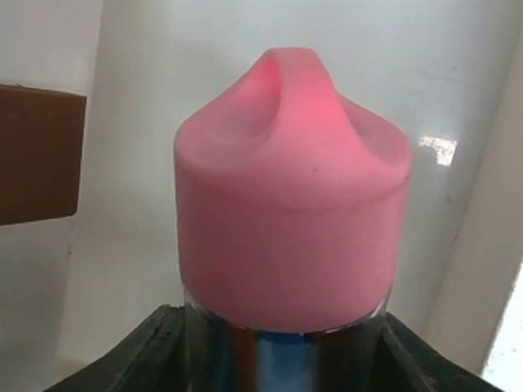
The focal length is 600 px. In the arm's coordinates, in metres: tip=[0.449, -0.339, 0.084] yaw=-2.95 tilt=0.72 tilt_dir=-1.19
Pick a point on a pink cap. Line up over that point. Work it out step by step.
Pink cap: pixel (291, 175)
Going straight down, the gripper lands at: (276, 319)
Error right in the image ≈ 0.011 m
Error up in the image ≈ 0.039 m
Image right, in the arm's axes = (cos(yaw), sin(yaw)) = (cos(-2.95), sin(-2.95)) = (-0.982, -0.190)
Image up, in the arm's axes = (-sin(yaw), cos(yaw)) = (0.190, -0.982)
Move = error right × image right + error up × image up = 0.011 × (-0.982, -0.190) + 0.039 × (0.190, -0.982) = (-0.003, -0.040) m
New position = tip + move = (0.449, -0.339) + (-0.003, -0.040) = (0.446, -0.379) m
Distance to move = √((-0.003)² + (-0.040)²) = 0.040 m
Lined up already (within 0.02 m)? 0.040 ≥ 0.02, so no
